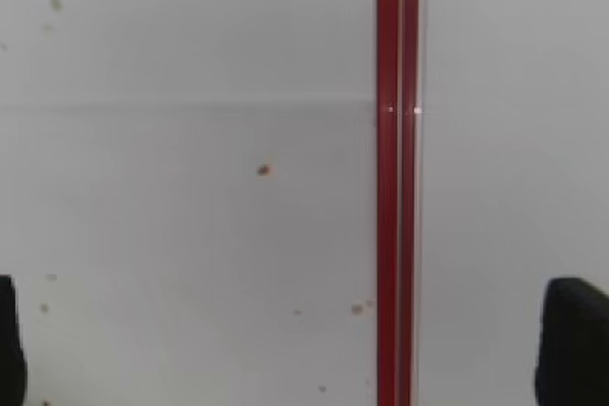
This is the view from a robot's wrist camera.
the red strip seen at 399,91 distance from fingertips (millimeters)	92
